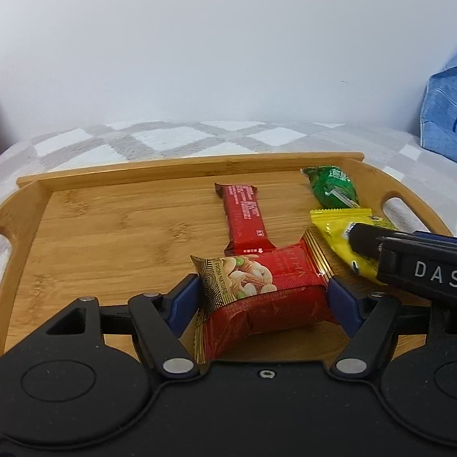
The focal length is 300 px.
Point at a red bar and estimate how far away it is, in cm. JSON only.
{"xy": [244, 217], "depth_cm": 21.6}
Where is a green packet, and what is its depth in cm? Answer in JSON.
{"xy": [333, 191], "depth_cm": 23.2}
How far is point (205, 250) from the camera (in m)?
0.208
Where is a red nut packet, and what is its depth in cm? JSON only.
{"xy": [263, 296], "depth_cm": 12.9}
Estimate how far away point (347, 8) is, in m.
0.427
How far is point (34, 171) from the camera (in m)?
0.286
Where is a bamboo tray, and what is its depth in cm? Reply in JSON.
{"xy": [82, 236], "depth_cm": 20.0}
